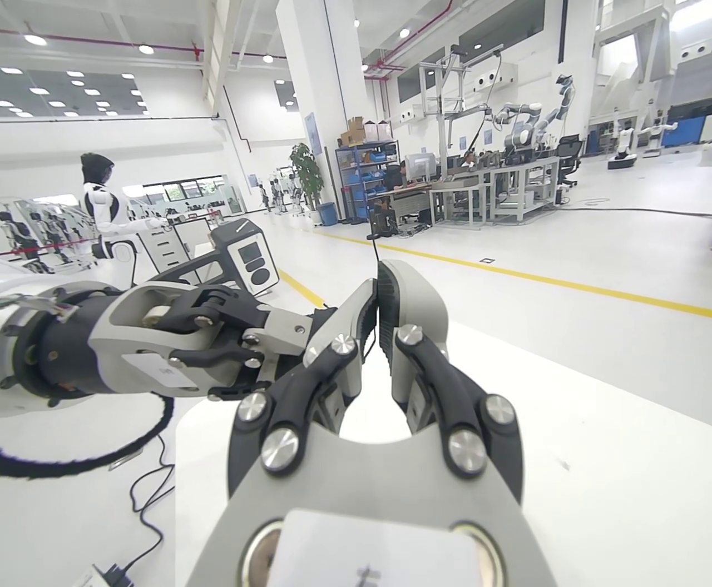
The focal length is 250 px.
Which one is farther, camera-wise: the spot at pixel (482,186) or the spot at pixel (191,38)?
The spot at pixel (191,38)
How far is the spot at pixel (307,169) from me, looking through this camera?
About 5.09 m
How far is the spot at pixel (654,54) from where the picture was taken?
About 4.63 m
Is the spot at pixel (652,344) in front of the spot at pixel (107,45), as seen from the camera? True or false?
True
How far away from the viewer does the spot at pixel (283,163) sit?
About 6.71 m
